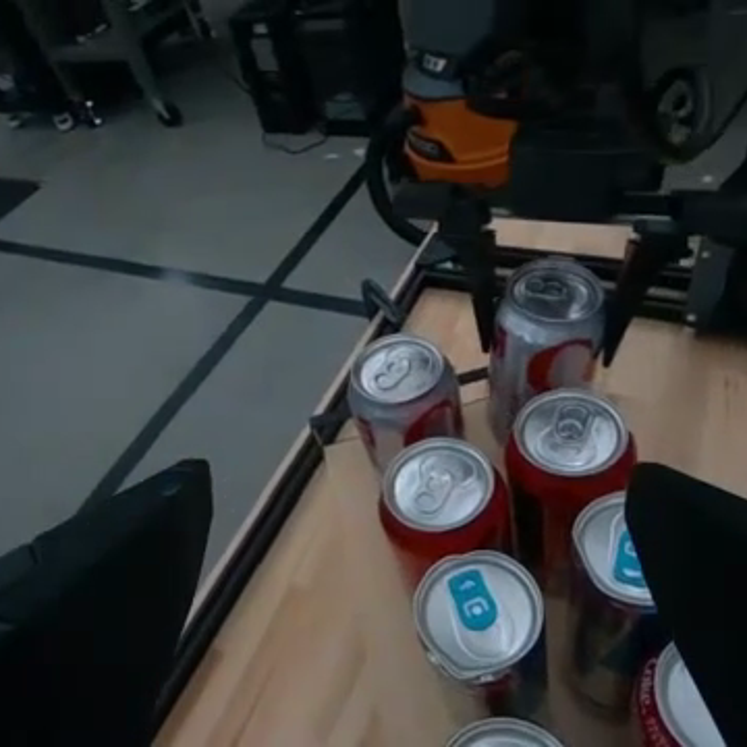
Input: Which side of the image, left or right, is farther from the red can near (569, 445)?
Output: Left.
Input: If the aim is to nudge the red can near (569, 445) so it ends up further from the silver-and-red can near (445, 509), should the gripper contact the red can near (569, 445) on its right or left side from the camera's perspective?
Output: Left.
